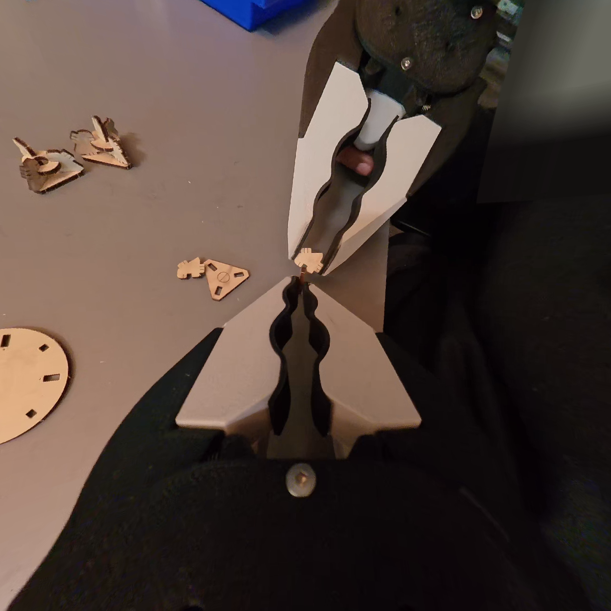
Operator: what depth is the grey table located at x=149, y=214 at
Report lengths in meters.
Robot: 0.172 meters
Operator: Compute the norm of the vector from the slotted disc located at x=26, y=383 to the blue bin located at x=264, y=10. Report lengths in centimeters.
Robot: 41.0 centimeters
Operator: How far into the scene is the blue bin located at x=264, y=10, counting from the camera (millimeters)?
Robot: 285 millimeters
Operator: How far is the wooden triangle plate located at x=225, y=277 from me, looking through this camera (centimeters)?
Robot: 16.7 centimeters
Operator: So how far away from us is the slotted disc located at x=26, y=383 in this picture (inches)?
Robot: 4.7 inches
